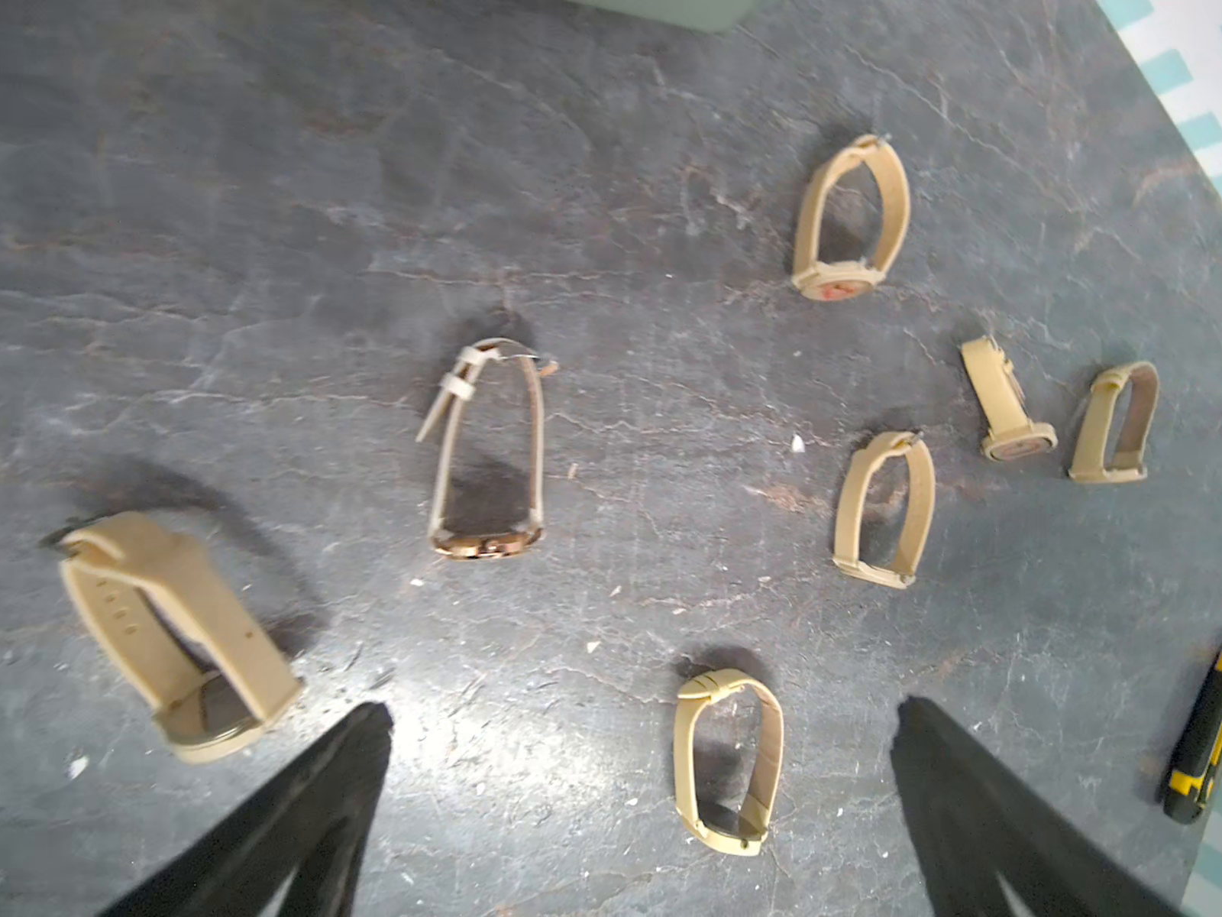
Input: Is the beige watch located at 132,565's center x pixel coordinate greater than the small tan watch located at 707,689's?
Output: no
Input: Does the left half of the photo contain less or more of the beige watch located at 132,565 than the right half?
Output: more
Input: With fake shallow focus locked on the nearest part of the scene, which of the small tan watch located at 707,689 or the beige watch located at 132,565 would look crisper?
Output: the beige watch
